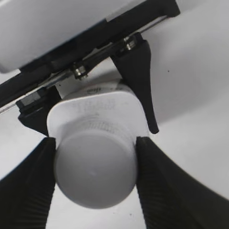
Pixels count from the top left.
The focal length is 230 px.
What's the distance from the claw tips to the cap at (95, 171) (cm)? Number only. 2.0
